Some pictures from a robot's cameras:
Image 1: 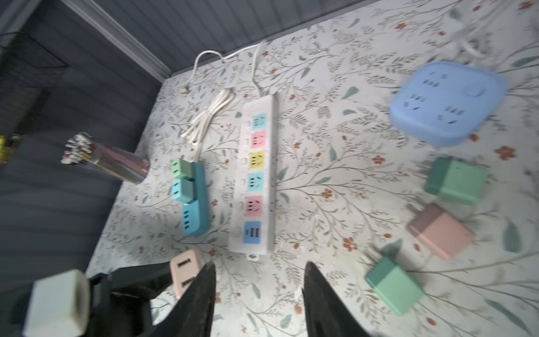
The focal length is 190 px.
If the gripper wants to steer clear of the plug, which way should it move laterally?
Left.
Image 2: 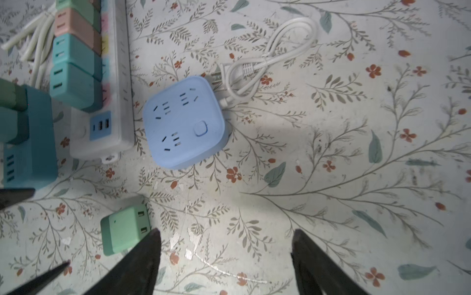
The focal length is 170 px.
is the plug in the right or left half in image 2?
Left.
